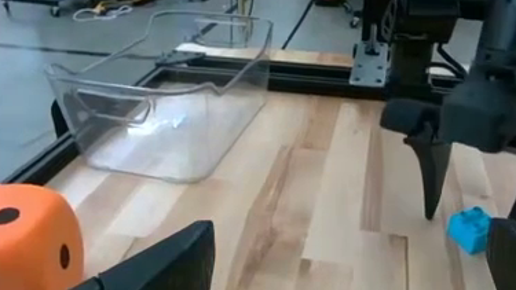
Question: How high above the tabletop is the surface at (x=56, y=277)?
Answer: Its height is 4.0 cm.

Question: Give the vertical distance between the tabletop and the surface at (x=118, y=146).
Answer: It's 3.1 cm up.

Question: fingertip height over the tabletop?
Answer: The drop is 19.2 cm.

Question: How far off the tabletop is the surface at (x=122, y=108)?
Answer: Its height is 7.6 cm.

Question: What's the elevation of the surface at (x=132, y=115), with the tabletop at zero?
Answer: Its height is 7.0 cm.

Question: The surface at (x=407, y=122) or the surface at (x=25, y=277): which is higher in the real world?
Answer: The surface at (x=407, y=122) is higher.

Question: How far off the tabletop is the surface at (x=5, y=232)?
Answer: Its height is 8.0 cm.

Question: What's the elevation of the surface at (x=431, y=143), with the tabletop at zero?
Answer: It's 7.4 cm up.

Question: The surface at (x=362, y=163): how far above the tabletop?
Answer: Its height is 0.0 cm.

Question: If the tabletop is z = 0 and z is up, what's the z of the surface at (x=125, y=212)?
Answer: Its height is 0.0 cm.

